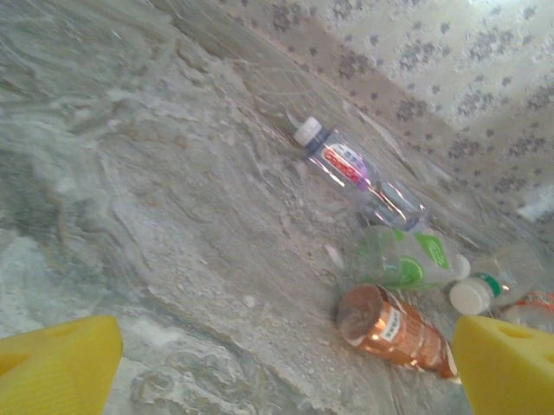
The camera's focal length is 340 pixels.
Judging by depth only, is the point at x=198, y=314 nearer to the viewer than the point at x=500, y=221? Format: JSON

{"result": true}

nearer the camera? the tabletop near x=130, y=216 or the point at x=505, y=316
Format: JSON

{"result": "tabletop near x=130, y=216"}

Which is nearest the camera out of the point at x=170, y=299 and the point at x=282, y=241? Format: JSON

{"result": "point at x=170, y=299"}

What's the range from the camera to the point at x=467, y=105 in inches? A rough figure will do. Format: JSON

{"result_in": 19}

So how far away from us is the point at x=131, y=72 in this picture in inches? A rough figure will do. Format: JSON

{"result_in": 13}

